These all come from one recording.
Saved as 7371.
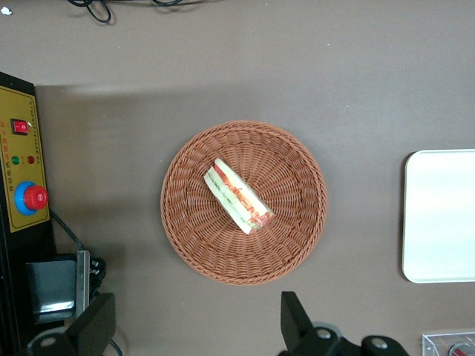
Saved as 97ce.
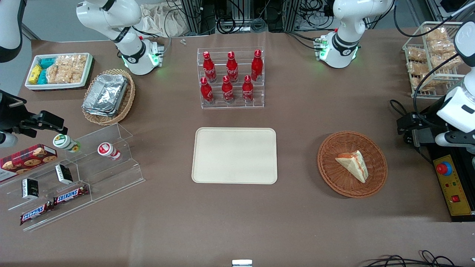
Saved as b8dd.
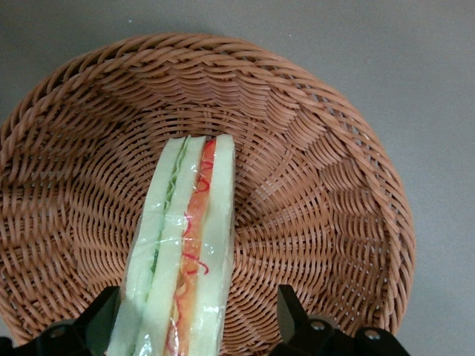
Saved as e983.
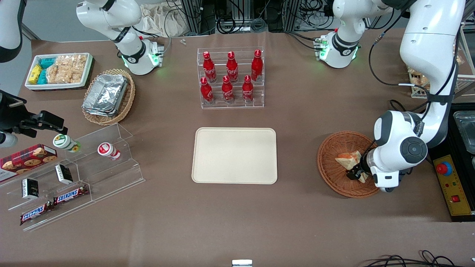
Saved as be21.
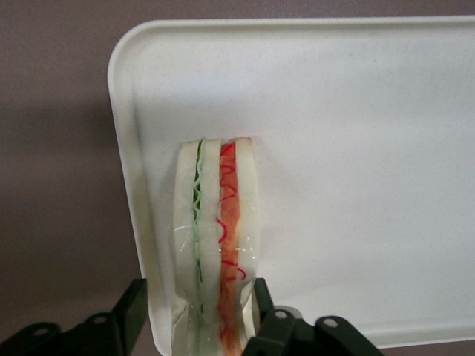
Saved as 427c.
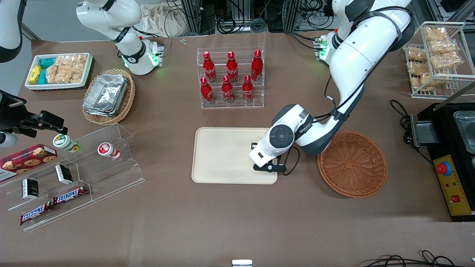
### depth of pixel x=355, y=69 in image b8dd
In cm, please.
Somewhere near 20.6 cm.

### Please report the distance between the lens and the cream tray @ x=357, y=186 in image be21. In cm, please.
Roughly 21.7 cm.

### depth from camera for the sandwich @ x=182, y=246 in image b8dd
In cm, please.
It's roughly 15.1 cm from the lens.

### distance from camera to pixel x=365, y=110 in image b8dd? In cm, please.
That's 21.2 cm.

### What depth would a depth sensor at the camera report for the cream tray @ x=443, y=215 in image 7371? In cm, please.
I'd say 56.8 cm.

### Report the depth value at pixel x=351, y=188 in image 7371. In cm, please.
The depth is 56.4 cm.

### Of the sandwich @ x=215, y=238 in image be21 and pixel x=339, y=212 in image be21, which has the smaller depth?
Closer: the sandwich @ x=215, y=238 in image be21

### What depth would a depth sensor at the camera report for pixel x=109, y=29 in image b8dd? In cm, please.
It's roughly 21.2 cm from the lens.

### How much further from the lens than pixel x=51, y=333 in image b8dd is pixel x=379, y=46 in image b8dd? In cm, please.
My estimate is 10.1 cm.

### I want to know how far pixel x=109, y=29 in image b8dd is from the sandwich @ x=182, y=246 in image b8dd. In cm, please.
approx 17.2 cm

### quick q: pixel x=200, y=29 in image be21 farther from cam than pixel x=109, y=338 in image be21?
Yes

